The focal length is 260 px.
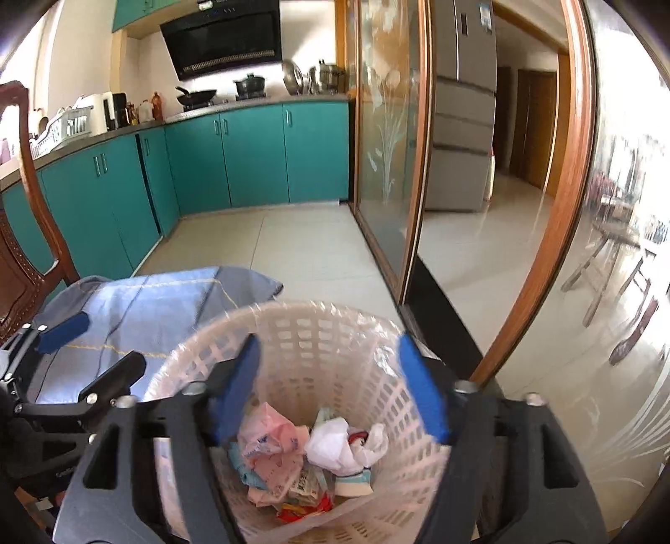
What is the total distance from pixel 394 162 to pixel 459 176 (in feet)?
3.374

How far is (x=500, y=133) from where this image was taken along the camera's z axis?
3.127 metres

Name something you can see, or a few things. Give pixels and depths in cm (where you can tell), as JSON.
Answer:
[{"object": "white lattice waste basket", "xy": [318, 330], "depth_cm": 28.8}, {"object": "glass sliding door", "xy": [389, 146]}, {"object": "wooden chair", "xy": [15, 270]}, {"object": "blue cloth", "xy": [146, 301], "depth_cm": 35.8}, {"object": "pink wrapper", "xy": [272, 439], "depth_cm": 24.1}, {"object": "red wrapper", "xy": [302, 510]}]

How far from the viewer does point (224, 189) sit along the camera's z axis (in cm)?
163.4

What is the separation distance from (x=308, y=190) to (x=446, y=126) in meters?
1.059

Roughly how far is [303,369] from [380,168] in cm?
100.6

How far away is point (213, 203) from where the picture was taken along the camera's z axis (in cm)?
167.7

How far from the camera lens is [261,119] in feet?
4.601

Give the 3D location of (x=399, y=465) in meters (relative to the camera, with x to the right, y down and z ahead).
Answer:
(0.078, 0.223, 0.227)

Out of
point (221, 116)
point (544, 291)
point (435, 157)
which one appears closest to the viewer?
point (544, 291)

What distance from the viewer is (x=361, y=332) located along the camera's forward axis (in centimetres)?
27.3

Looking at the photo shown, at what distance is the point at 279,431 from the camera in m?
0.248

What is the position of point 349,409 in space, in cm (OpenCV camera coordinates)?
(2.5, 20.0, 33.5)

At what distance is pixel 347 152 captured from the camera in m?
1.623

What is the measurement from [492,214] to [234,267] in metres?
2.139

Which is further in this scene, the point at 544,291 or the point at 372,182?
the point at 372,182

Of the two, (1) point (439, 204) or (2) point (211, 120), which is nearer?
(2) point (211, 120)

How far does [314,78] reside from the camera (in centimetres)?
155.0
